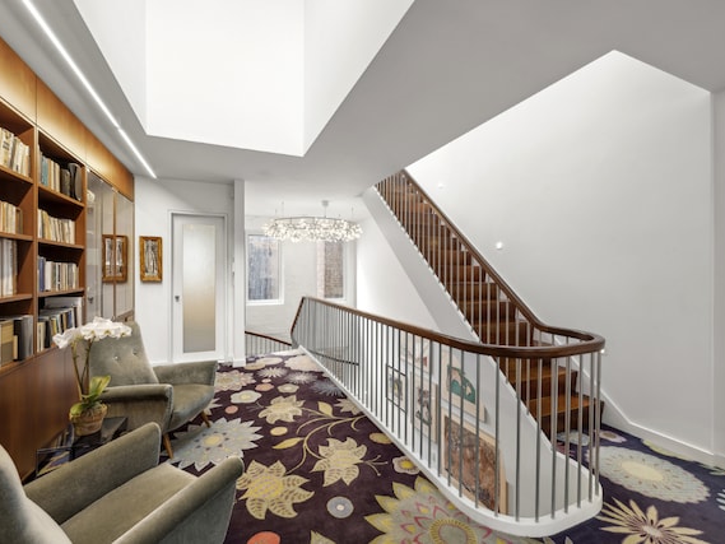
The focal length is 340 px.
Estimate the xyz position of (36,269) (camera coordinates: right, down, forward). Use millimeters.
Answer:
(-2120, -18, 2138)

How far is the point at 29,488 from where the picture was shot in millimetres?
1221

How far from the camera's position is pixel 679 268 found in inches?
101

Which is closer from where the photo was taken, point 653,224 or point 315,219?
point 653,224

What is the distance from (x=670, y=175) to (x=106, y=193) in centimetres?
503

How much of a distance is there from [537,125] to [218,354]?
16.1 ft

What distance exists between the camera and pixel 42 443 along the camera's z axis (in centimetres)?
224

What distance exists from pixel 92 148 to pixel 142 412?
2.47m

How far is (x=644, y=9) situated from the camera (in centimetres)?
156

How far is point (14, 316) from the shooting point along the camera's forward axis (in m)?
2.07

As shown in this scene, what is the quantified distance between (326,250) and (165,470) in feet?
22.9

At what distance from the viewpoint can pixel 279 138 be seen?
3.36 metres

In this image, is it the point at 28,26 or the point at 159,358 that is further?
the point at 159,358

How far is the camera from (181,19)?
2917 millimetres

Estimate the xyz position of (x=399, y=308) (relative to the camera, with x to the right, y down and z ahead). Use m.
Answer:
(0.71, 0.72, 6.55)

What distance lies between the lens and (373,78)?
2071mm

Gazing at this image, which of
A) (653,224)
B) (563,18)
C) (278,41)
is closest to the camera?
(563,18)

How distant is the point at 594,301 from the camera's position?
3145 millimetres

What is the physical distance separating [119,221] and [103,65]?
220cm

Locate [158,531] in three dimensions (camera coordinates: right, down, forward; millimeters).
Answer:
(-616, 783, 1000)

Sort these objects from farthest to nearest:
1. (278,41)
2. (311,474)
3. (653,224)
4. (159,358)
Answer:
(159,358) > (278,41) > (653,224) > (311,474)

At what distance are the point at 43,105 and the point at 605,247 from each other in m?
4.53

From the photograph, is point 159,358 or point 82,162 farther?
point 159,358
